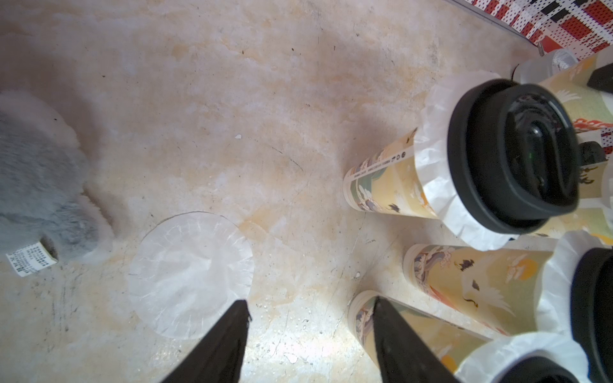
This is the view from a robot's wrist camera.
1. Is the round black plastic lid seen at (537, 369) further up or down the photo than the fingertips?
The round black plastic lid seen at (537, 369) is further down in the photo.
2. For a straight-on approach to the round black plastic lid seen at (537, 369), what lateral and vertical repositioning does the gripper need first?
Roughly 12.2 centimetres right and 4.4 centimetres down.
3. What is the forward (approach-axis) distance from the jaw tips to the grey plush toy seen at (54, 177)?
I'd say 8.9 centimetres.
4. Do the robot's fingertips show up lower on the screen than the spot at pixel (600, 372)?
No.
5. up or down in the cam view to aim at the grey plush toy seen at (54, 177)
In the picture, up.
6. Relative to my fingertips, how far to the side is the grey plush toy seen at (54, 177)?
Around 19.6 centimetres left.
